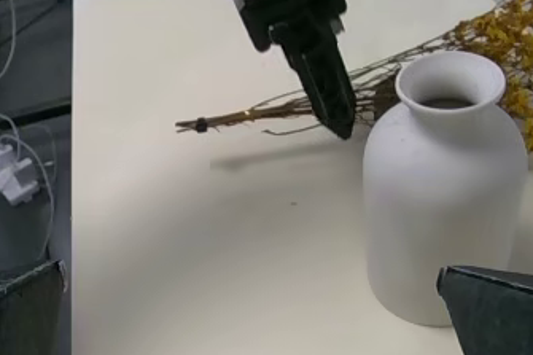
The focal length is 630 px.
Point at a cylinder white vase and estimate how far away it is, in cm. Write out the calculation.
Pixel: (444, 166)
Edge pixels: (364, 173), (519, 203)
Span in the image = sqrt((519 - 364)^2 + (203 - 173)^2) = 158 px
Real span: about 7.3 cm
Depth = focal length * real span / span in the image = 630 * 7.3 / 158 = 29.1 cm
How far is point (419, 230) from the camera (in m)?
0.304
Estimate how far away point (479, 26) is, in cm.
42.2
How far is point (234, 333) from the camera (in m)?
0.377
